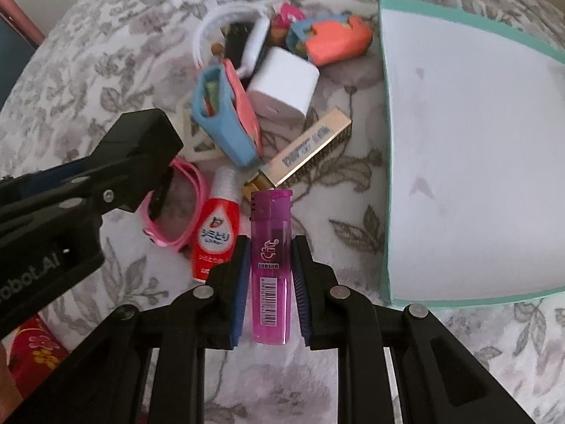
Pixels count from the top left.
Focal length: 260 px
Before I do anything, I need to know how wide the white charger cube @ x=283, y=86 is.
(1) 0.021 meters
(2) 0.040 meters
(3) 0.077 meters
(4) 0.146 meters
2
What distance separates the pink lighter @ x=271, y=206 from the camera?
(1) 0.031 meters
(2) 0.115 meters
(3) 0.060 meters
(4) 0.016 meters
2
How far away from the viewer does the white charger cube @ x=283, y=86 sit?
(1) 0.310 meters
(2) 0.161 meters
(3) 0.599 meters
2
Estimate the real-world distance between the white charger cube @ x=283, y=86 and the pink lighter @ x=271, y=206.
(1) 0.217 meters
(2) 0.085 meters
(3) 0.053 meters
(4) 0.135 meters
2
